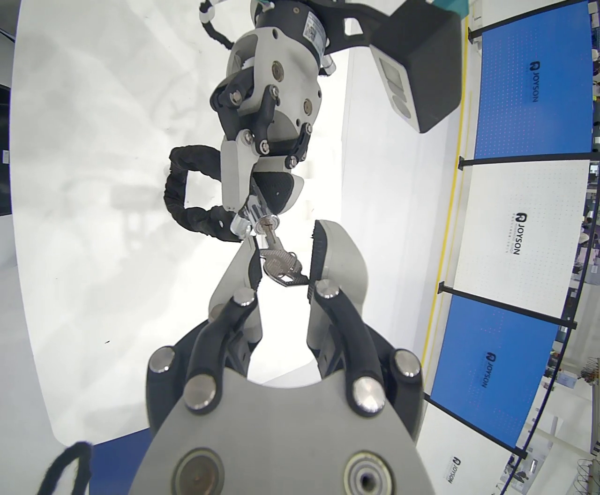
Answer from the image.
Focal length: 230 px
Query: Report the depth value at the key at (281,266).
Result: 124 millimeters.
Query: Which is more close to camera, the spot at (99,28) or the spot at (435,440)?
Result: The spot at (99,28).
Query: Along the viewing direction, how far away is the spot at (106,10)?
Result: 283 millimeters.
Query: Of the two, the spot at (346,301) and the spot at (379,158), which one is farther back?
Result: The spot at (379,158).
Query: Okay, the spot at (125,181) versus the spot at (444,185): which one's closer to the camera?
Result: The spot at (125,181).
